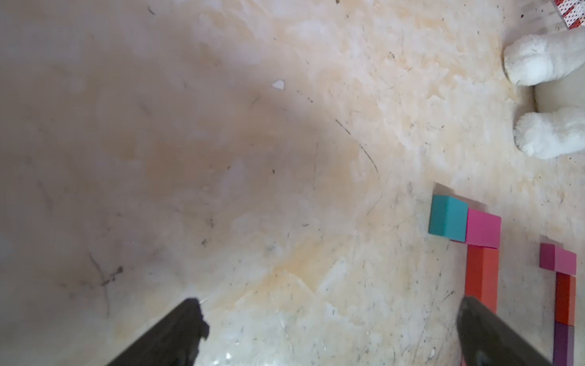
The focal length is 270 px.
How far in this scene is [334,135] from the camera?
162mm

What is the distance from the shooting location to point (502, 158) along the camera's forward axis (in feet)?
0.869

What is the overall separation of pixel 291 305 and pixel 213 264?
0.160ft

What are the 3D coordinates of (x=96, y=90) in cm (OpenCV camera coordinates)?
(-7.4, -3.4, 11.1)

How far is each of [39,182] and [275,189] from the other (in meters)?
0.088

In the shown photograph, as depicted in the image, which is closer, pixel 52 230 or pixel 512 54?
pixel 52 230

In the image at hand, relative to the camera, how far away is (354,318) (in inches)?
6.74

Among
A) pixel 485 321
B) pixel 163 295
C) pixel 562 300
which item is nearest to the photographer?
pixel 485 321

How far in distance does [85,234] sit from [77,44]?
0.066m

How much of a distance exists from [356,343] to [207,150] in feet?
0.463

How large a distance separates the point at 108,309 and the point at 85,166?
0.052 meters

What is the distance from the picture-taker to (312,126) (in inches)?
6.08

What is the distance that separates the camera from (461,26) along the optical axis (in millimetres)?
228

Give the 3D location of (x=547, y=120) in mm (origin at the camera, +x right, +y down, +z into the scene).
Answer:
(285, -65, 260)

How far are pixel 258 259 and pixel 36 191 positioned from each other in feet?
0.284

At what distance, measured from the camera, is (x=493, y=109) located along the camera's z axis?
10.03 inches

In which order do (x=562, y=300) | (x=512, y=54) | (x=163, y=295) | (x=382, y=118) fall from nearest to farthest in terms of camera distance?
1. (x=163, y=295)
2. (x=382, y=118)
3. (x=512, y=54)
4. (x=562, y=300)

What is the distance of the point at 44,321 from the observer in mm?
108

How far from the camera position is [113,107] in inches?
4.47

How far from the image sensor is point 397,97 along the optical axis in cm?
18.7

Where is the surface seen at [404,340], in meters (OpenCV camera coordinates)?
(0.082, 0.105, 0.192)

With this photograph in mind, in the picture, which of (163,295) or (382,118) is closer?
(163,295)

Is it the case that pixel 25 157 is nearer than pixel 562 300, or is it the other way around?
pixel 25 157
